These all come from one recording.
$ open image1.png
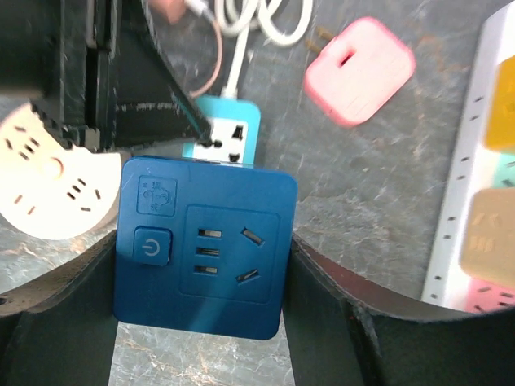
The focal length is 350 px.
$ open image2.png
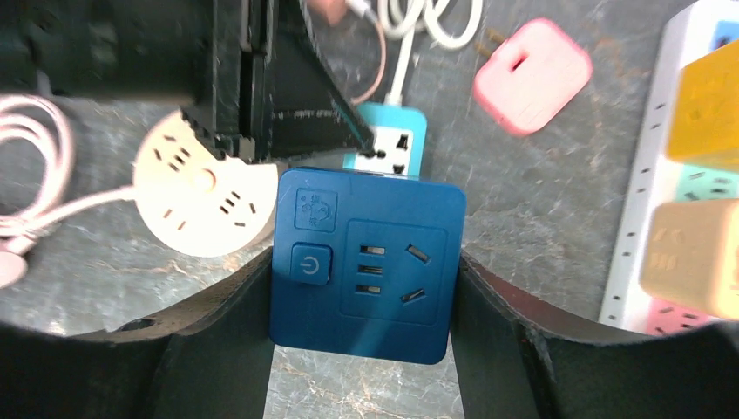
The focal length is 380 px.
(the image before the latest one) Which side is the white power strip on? Right.
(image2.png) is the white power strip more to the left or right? Right.
